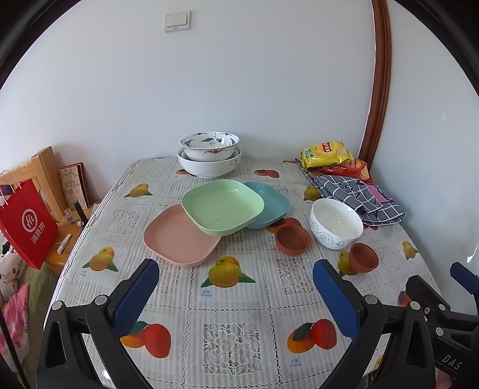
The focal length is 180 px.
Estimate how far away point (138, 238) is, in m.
0.336
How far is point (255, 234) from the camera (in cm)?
36.9
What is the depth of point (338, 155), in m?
0.531
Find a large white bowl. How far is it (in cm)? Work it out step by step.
Pixel: (208, 150)
Endpoints: (183, 148), (237, 145)
Size in the image = √((237 - 183)² + (148 - 145)²) = 54 px
True size ≈ 14.7 cm
Depth = focal length × true size / size in the image = 180 × 14.7 / 54 = 49.0 cm
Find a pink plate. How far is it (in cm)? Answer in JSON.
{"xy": [172, 235], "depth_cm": 34.4}
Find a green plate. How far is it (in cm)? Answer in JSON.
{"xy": [221, 207], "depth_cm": 38.1}
